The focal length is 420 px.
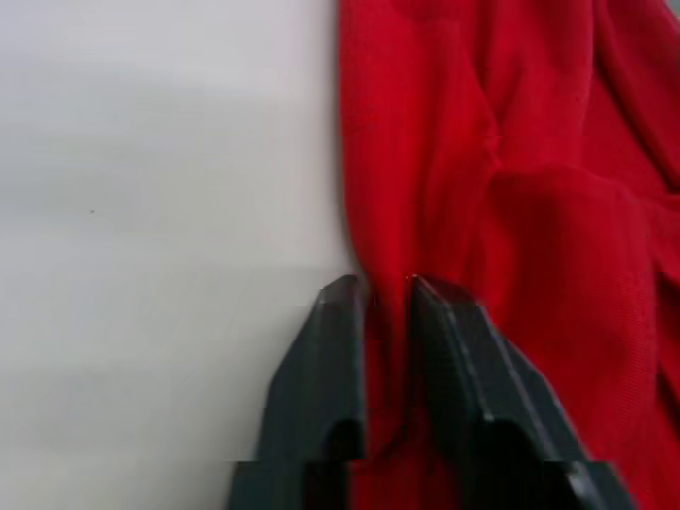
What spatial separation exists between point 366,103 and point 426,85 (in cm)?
2.2

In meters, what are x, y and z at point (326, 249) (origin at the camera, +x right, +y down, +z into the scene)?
(-0.003, -0.001, 0.101)

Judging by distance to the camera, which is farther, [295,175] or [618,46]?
[618,46]

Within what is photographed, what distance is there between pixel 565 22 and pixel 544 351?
111mm

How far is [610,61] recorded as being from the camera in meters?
0.14

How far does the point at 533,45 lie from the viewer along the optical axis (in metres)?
0.13

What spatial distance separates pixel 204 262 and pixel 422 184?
56 millimetres

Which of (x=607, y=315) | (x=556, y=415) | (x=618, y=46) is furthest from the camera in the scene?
(x=618, y=46)

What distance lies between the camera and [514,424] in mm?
60

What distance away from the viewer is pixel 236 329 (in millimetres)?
90

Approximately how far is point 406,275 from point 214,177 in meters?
0.05

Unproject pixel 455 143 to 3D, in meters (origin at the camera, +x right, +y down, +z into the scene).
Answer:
(0.030, -0.029, 0.109)

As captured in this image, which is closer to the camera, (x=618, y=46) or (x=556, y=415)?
(x=556, y=415)

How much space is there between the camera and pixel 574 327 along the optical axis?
0.293 ft

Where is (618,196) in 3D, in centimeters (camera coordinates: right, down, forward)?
(6.9, -1.5, 10.3)

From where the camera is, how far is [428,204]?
4.05 inches

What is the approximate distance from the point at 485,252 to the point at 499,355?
1.51 inches

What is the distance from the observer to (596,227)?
0.10 metres

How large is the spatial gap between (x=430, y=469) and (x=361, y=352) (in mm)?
32

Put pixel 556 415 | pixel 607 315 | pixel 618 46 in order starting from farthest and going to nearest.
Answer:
pixel 618 46 → pixel 607 315 → pixel 556 415

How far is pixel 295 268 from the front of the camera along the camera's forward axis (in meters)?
0.10

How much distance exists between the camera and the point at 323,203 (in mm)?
104
